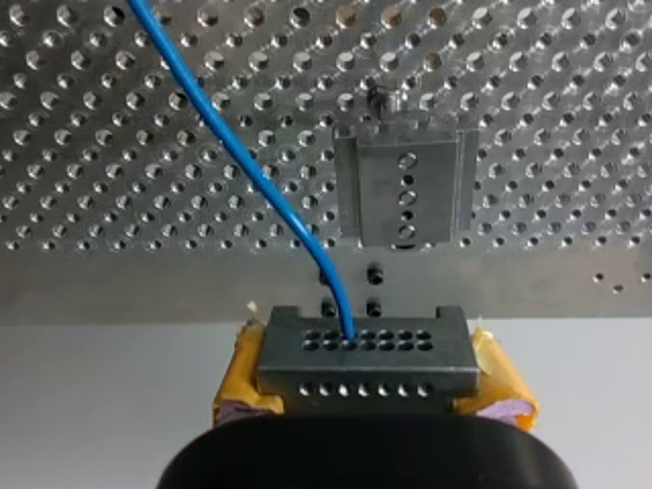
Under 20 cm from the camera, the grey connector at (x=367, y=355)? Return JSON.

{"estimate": true}

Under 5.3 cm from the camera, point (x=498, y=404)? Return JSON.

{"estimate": false}

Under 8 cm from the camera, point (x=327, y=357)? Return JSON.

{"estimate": false}

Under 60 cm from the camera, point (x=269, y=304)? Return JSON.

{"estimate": true}

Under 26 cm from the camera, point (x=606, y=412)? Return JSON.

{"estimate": false}

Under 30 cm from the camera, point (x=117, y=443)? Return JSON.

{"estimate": false}

